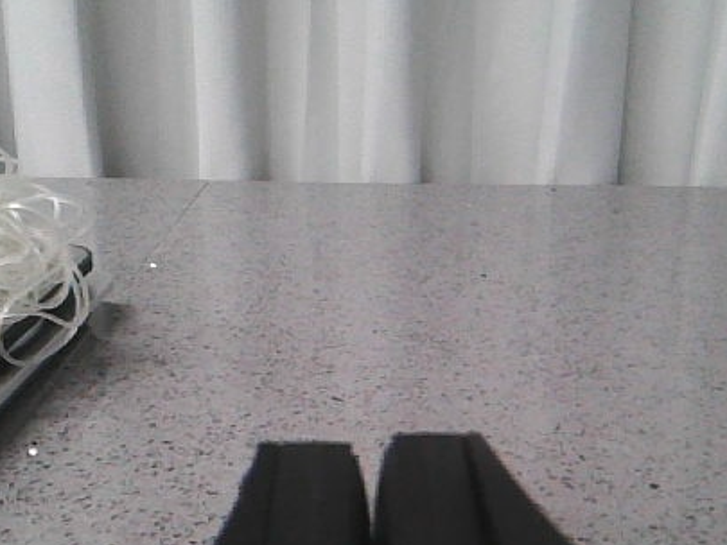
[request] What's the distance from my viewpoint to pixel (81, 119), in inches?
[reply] Close to 28.4 inches.
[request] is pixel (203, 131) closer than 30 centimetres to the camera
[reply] no
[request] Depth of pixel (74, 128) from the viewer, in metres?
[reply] I'd say 0.724 metres.
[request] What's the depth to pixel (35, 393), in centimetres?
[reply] Estimated at 38.1 centimetres.
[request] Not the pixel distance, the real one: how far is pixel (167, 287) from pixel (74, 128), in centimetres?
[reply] ~28.5 centimetres
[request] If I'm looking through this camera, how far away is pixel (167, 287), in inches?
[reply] I'd say 19.7 inches.
